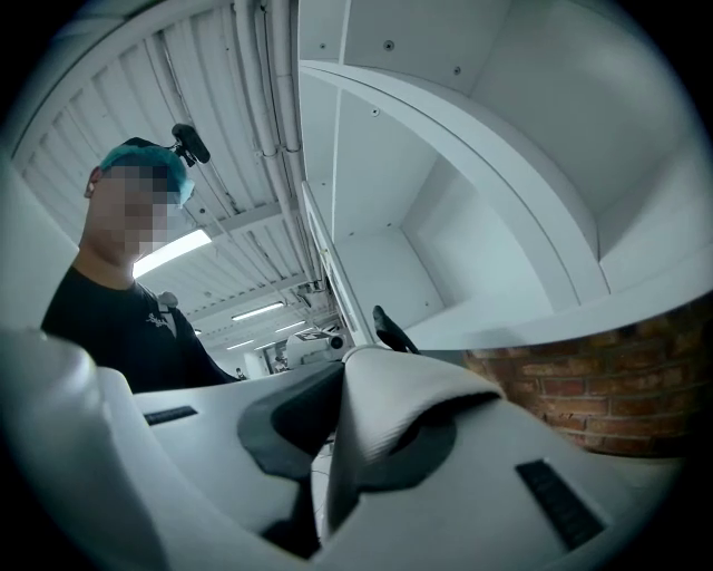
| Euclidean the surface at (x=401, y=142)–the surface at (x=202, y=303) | 4.1 m |
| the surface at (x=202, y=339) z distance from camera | 3.3 m |
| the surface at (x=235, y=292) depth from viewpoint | 3.0 m |
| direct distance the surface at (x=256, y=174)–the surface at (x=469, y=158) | 1.8 m |
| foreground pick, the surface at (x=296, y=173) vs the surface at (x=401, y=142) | The surface at (x=401, y=142) |
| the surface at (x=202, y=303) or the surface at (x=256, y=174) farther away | The surface at (x=202, y=303) |
